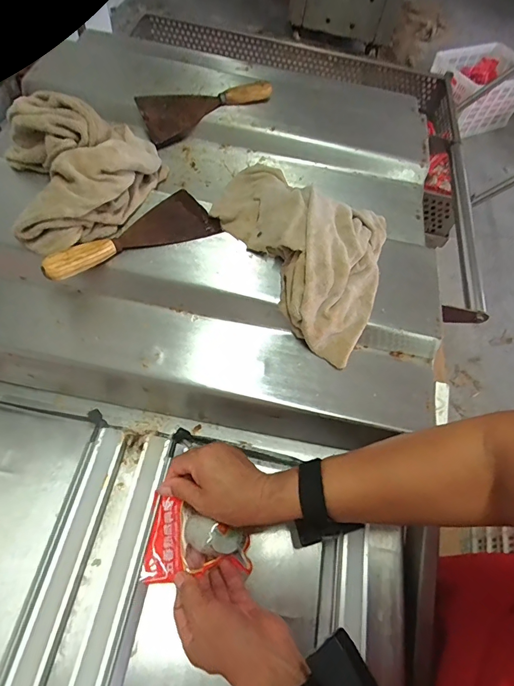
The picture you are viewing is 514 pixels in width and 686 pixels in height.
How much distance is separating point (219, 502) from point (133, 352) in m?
0.185

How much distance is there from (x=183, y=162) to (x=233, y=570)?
1.833ft

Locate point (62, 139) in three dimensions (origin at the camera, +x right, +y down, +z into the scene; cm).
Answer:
(-23.3, -24.3, 47.7)

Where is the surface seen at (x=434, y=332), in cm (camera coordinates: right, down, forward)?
(21.0, -1.2, 47.1)

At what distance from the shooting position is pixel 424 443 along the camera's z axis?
33.8 centimetres

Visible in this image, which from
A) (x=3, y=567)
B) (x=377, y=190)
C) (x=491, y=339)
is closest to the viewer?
(x=3, y=567)

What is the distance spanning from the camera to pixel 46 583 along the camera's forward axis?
1.305 feet

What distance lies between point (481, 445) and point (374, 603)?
248 mm

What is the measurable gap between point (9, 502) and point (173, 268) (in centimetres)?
32.5

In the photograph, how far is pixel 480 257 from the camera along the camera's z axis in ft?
6.126

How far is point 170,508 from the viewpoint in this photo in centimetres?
43.4

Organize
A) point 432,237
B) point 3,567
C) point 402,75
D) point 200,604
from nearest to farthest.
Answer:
point 200,604, point 3,567, point 432,237, point 402,75

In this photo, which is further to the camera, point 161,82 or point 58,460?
point 161,82

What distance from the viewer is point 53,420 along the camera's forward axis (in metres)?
0.495

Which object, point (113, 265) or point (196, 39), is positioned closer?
point (113, 265)

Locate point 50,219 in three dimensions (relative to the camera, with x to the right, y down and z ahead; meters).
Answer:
(-0.226, -0.136, 0.438)

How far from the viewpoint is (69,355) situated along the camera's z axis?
1.458 feet

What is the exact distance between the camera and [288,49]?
1.417 m

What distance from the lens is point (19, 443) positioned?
48.2cm

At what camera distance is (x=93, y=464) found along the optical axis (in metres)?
0.449

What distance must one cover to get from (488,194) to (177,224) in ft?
3.068

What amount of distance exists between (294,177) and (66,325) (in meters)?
0.403

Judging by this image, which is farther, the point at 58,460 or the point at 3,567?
the point at 58,460
